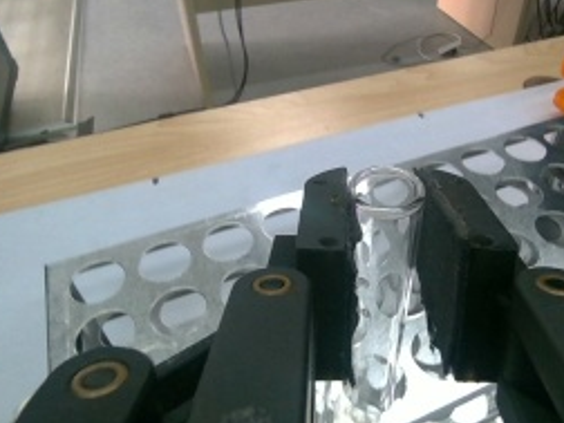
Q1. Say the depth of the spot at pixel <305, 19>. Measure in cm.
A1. 208.6 centimeters, roughly.

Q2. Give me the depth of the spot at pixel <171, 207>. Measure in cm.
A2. Roughly 31.1 centimeters.

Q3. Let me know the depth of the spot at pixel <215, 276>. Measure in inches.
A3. 6.8 inches.

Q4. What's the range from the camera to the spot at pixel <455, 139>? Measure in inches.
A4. 13.3 inches from the camera.

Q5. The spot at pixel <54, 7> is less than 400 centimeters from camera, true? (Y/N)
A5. Y

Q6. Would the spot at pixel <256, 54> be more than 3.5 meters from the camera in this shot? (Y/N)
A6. N

